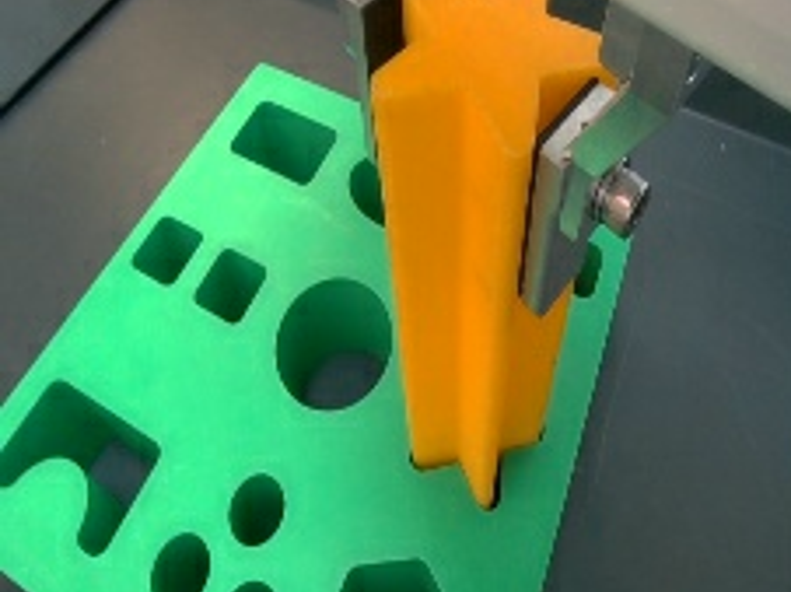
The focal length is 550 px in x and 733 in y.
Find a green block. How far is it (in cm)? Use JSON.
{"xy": [260, 513], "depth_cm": 23.4}
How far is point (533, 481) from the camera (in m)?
0.221
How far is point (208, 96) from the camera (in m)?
0.392
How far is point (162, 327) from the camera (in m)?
0.251
